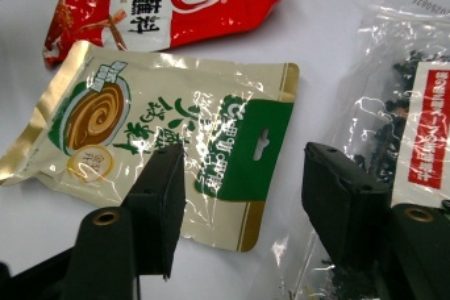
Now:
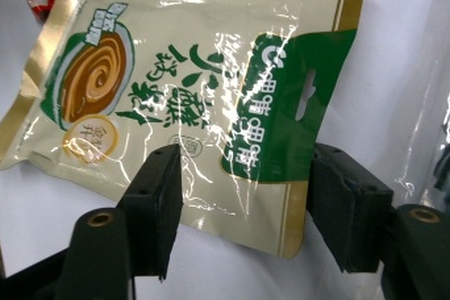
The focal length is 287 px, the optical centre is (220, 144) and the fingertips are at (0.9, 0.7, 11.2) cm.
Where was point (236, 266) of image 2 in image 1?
[201, 263]
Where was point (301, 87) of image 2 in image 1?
[257, 137]
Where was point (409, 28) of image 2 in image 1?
[326, 99]
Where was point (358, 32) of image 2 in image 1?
[295, 101]
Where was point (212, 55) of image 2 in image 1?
[191, 107]
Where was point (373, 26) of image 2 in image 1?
[304, 96]
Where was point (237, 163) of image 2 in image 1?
[206, 185]
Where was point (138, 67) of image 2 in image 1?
[133, 111]
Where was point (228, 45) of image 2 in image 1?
[203, 101]
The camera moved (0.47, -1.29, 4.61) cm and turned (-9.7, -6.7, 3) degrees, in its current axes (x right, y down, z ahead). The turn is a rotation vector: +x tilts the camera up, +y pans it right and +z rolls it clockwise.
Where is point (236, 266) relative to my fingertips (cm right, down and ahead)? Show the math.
Same point in image 1: (201, 263)
Lens distortion: small
Without the rotation = (201, 263) rotated by (9.7, 6.7, -3) degrees = (239, 209)
Parallax in y = 209 - 266 = -57 px
Pixels from centre = 209 - 144 = 65 px
Depth = (focal length * move down - pixels from centre * move ahead) / parallax = (287 * (-1.29) - 65 * 4.61) / (-57) = (-370.23 - 299.65) / (-57) = -669.88 / (-57) = 11.8 cm
Right of the camera = (x - centre x) * depth / focal length = (236 - 220) * 11.8 / 287 = 0.7 cm
Down from the camera = (y - centre y) * depth / focal length = (266 - 144) * 11.8 / 287 = 5.0 cm
From the fingertips = (right, down, depth) - fingertips = (0.7, 5.0, 11.8) - (0.9, 0.7, 11.2) = (-0.2, 4.3, 0.6) cm
Between the fingers? no
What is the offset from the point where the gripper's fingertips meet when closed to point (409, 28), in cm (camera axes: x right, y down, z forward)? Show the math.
Same point in image 1: (326, 99)
Lens distortion: small
Without the rotation = (326, 99) rotated by (9.7, 6.7, -3) degrees = (368, 36)
Parallax in x = 368 - 409 = -41 px
Pixels from centre = 368 - 220 = 148 px
Depth = (focal length * move right - pixels from centre * move ahead) / parallax = (287 * 0.47 - 148 * 4.61) / (-41) = (134.89 - 682.28) / (-41) = -547.39 / (-41) = 13.4 cm
Right of the camera ≈ 9.0 cm
Down from the camera ≈ -5.5 cm
From the fingertips = (right, down, depth) - fingertips = (9.0, -5.5, 13.4) - (0.9, 0.7, 11.2) = (8.1, -6.2, 2.2) cm
Between the fingers? no
